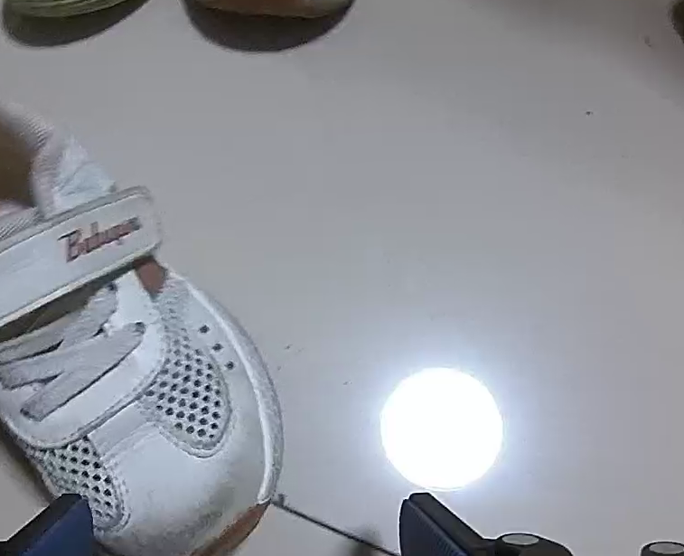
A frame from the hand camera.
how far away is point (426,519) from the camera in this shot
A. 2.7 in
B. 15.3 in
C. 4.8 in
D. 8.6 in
C.
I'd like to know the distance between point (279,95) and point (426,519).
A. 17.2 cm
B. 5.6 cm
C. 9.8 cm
A.
